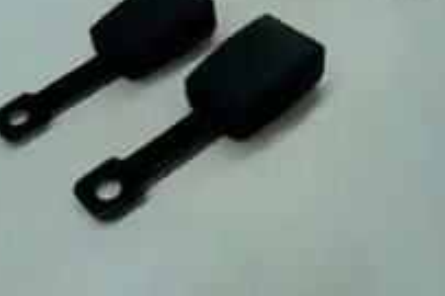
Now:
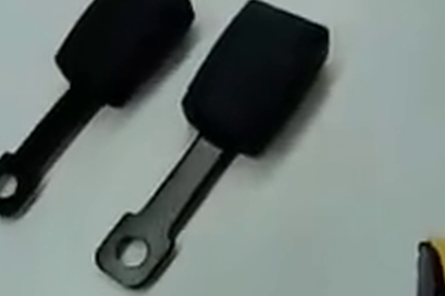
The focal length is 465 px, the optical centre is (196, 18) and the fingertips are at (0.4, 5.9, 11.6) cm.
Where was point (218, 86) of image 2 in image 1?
[219, 76]
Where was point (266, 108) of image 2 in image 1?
[257, 102]
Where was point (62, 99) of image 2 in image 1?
[87, 63]
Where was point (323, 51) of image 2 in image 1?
[318, 65]
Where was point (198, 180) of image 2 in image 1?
[182, 148]
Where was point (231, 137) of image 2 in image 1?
[221, 119]
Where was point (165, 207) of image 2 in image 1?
[147, 161]
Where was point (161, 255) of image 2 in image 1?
[133, 197]
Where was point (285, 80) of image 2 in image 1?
[278, 82]
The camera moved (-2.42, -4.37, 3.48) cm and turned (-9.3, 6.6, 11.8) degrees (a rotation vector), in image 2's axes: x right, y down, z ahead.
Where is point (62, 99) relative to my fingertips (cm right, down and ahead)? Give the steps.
In image 1: (87, 63)
Lens distortion: small
Corrected for the turn = (87, 63) rotated by (9.3, -6.6, -11.8) degrees = (34, 16)
Disparity in y = 16 - 99 = -83 px
Pixels from centre = 16 - 18 = -2 px
Depth = (focal length · move down - pixels from centre · move ahead) / disparity = (465 · (-4.37) - (-2) · 3.48) / (-83) = (-2032.05 - (-6.96)) / (-83) = -2025.09 / (-83) = 24.4 cm
Right of the camera ≈ -7.3 cm
Down from the camera ≈ 4.4 cm
Offset = (right, down, depth) - fingertips = (-7.3, 4.4, 24.4) - (0.4, 5.9, 11.6) = (-7.7, -1.5, 12.8) cm
Between the fingers? no
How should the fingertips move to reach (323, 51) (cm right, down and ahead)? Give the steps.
In image 1: (318, 65)
Lens distortion: small
Corrected for the turn = (318, 65) rotated by (9.3, -6.6, -11.8) degrees = (262, -30)
Disparity in y = -30 - 51 = -81 px
Pixels from centre = -30 - 18 = -48 px
Depth = (focal length · move down - pixels from centre · move ahead) / disparity = (465 · (-4.37) - (-48) · 3.48) / (-81) = (-2032.05 - (-167.04)) / (-81) = -1865.01 / (-81) = 23.0 cm
Right of the camera = (x - centre x) · depth / focal length = (323 - 196) · 23.0 / 465 = 6.3 cm
Down from the camera = (y - centre y) · depth / focal length = (51 - 18) · 23.0 / 465 = 1.6 cm
Offset = (right, down, depth) - fingertips = (6.3, 1.6, 23.0) - (0.4, 5.9, 11.6) = (5.9, -4.3, 11.4) cm
Between the fingers? no
